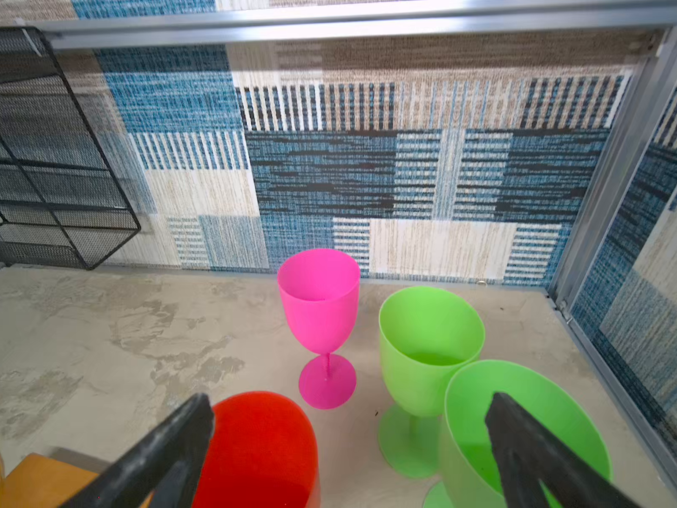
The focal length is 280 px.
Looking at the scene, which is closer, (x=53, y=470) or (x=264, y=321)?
(x=53, y=470)

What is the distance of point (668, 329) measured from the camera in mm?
330

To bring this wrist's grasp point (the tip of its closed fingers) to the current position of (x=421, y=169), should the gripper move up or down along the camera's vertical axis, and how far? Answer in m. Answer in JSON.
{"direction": "up", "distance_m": 0.180}

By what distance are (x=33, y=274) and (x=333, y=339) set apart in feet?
2.355

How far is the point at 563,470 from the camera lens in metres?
0.063

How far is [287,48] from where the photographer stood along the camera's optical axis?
0.407 m

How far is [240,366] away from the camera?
40.7 cm

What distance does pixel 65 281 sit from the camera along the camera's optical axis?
0.600 metres

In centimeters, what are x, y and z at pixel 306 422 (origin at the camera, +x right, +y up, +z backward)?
(-1.9, -9.5, -17.4)

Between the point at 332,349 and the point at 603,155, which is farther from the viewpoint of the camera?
the point at 603,155

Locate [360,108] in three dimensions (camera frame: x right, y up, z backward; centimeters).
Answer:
(3.4, 20.8, -43.4)

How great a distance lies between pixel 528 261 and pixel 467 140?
244 millimetres

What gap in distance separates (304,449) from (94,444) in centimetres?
30.7

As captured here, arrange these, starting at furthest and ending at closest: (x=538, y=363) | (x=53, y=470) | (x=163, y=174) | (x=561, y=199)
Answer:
(x=163, y=174)
(x=561, y=199)
(x=538, y=363)
(x=53, y=470)

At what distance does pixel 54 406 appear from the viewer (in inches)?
14.85

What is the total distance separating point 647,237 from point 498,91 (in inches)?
10.58

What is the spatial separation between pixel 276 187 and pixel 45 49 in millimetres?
347

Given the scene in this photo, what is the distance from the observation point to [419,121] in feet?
1.409

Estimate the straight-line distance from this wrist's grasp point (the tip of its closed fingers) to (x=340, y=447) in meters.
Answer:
0.266

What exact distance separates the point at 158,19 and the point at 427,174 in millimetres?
418

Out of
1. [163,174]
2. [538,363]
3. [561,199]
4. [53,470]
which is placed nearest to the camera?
[53,470]

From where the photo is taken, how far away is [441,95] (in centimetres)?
40.7

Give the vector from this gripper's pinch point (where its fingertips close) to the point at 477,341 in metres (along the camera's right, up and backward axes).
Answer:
(0.107, -0.015, -0.127)

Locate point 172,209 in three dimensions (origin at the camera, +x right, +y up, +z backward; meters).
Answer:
(-0.326, 0.083, -0.578)

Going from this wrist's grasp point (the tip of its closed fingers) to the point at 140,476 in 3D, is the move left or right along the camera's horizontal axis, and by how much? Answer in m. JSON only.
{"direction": "left", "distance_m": 0.047}

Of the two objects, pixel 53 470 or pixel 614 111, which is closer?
pixel 53 470

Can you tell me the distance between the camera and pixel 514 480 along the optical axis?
8.1cm
